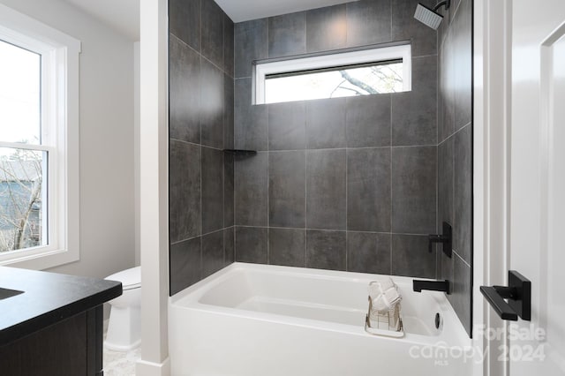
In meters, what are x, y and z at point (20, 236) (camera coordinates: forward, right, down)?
(2.20, -1.95, 0.36)

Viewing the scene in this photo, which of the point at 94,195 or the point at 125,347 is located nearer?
the point at 125,347

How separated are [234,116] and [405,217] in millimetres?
1644

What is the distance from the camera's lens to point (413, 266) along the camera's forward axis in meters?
2.17

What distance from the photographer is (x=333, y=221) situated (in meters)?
2.36

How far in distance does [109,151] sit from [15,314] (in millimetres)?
2526

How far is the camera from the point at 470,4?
3.95 feet

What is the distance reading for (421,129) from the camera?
213 cm

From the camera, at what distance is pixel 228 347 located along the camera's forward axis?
5.48 feet

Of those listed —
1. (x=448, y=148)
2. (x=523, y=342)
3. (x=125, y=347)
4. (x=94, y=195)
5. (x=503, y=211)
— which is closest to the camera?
(x=523, y=342)

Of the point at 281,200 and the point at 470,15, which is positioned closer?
the point at 470,15

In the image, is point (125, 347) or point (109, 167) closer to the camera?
point (125, 347)

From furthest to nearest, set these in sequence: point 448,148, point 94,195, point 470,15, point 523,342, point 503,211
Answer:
point 94,195
point 448,148
point 470,15
point 503,211
point 523,342

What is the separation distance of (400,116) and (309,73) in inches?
33.8

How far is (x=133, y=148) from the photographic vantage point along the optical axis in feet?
9.88

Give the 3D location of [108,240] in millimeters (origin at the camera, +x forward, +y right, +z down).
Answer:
(2740, -1618, 487)

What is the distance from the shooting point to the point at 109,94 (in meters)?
2.73

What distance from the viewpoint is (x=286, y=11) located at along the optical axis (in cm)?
242

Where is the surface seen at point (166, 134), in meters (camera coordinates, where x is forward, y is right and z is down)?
(1.81, -0.71, -0.33)

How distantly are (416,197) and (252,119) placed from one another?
1.46m

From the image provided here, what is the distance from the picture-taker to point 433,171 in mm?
2109

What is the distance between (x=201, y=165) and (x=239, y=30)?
1331mm

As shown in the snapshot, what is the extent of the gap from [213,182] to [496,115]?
1802mm
